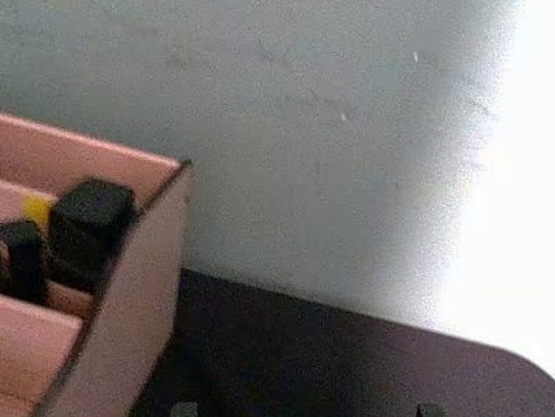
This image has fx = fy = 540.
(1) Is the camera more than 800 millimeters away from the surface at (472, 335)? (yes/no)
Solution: No.
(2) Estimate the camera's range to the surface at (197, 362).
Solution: 359 millimeters.
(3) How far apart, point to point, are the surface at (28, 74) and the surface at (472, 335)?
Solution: 422 millimeters.
